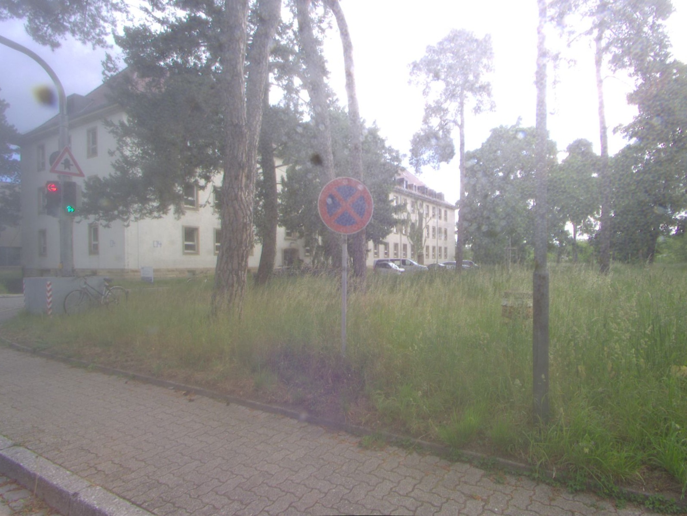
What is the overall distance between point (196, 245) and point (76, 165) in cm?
2402

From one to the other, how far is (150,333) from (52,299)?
5.93m

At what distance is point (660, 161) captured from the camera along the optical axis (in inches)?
1564

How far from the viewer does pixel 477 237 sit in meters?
44.6

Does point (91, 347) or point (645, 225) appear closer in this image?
point (91, 347)

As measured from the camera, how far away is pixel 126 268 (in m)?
30.3

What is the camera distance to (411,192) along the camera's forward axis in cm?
6692

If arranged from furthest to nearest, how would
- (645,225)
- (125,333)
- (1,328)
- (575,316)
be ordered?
(645,225) > (1,328) > (125,333) > (575,316)

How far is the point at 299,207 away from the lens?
32.7 m

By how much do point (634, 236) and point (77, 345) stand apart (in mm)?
47450

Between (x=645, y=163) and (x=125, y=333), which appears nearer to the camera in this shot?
(x=125, y=333)

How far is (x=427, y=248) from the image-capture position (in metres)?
73.9

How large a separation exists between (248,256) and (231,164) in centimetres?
149

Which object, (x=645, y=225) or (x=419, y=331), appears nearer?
(x=419, y=331)

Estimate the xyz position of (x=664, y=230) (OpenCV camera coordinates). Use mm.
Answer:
(33341, -2729, 42117)

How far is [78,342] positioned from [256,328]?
3395 mm

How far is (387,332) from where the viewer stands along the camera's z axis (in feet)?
16.7

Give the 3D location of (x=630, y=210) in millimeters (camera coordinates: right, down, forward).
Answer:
(28534, -4488, 40544)

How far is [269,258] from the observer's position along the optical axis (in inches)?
717

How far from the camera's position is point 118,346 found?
653cm

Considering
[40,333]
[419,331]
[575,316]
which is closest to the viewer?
[575,316]

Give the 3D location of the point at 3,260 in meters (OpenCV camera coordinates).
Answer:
(-45.12, 0.40, 58.55)

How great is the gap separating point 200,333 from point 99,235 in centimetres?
3481
